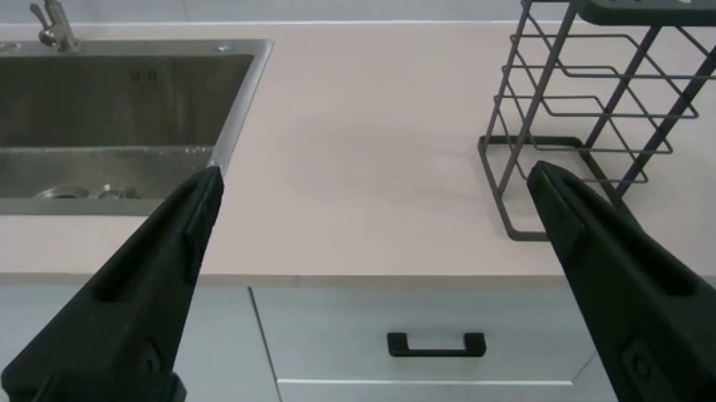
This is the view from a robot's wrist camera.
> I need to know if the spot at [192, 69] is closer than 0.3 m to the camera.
no
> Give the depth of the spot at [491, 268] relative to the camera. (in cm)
about 35.5 cm
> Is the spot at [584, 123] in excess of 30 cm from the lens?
yes
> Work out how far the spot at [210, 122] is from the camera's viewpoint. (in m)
about 0.712 m
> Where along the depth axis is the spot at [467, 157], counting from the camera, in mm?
about 470 mm
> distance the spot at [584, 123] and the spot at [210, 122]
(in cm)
about 57.7 cm
